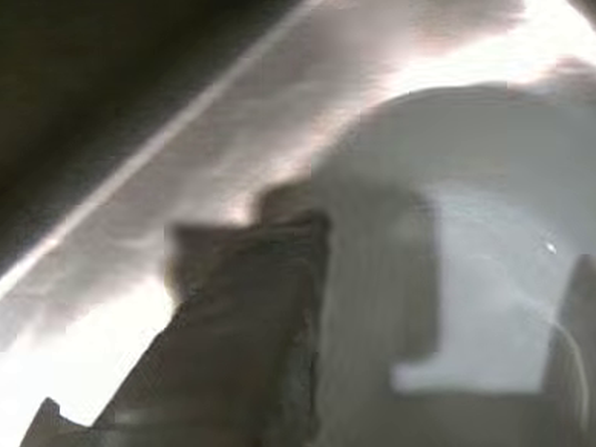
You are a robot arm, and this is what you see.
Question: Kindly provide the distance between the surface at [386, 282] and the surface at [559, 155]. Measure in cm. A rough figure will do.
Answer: Approximately 6 centimetres.

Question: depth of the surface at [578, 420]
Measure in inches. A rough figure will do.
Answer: Somewhere near 10 inches.

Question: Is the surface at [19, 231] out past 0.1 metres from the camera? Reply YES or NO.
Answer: YES

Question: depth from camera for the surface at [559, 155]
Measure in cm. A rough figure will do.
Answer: 27 centimetres.

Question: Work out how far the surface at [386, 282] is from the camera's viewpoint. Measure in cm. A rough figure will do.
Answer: About 27 centimetres from the camera.

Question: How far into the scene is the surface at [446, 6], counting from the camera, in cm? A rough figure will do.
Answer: It's 29 centimetres away.

